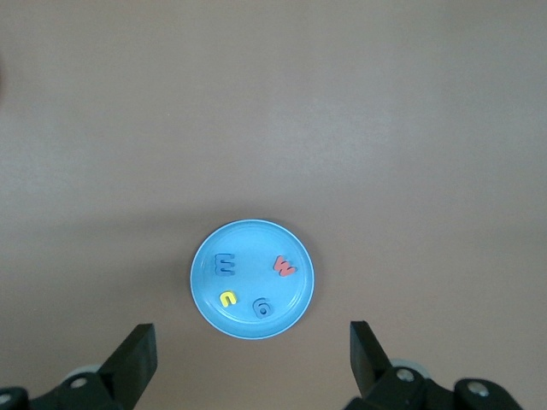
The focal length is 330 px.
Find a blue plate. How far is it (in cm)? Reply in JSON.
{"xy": [251, 275], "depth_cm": 54.6}
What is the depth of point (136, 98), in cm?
52.0
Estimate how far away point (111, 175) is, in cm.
53.1
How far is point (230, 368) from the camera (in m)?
0.565
